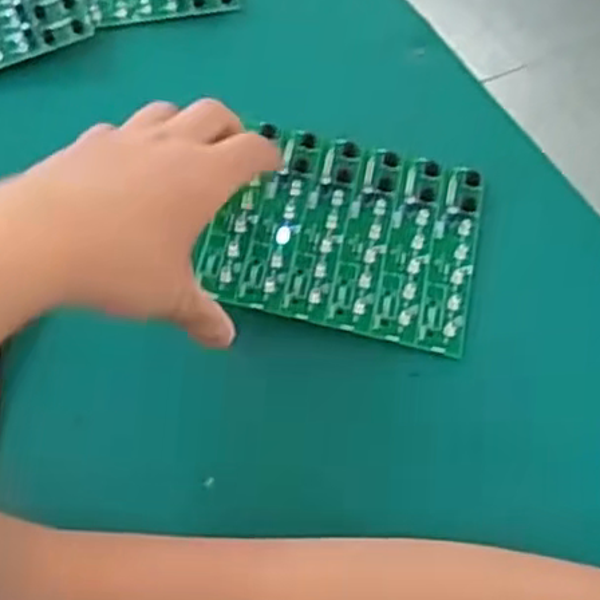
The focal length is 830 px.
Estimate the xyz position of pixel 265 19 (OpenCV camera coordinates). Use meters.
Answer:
(-0.022, -0.174, 0.534)

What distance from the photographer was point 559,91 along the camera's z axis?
1535 millimetres

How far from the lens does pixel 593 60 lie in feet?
4.99

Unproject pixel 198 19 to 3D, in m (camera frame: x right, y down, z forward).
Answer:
(-0.064, -0.175, 0.534)

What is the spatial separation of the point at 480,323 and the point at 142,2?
0.30 metres

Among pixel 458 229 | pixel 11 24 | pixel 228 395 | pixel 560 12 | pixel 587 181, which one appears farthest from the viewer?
pixel 560 12

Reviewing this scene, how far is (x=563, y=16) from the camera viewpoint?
1.59 meters

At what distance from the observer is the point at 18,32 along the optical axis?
19.79 inches

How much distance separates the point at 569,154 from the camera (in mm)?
1487

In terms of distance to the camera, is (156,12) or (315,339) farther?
(156,12)

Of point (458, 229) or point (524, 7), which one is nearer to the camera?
point (458, 229)

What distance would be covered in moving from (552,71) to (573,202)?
1.18 m

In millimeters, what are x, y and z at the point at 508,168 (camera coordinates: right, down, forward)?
(113, -71, 475)

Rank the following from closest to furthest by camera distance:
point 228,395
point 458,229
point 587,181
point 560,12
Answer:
point 228,395
point 458,229
point 587,181
point 560,12

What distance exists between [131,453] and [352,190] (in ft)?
0.60

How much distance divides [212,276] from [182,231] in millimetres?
92

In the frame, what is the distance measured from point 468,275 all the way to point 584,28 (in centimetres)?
127.2

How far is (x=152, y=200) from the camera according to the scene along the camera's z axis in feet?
1.05

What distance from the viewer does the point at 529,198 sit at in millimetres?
466

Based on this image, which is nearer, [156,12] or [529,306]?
[529,306]

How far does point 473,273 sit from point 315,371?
0.10m

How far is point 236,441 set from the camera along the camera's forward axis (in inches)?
16.07

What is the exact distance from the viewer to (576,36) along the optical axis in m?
1.55
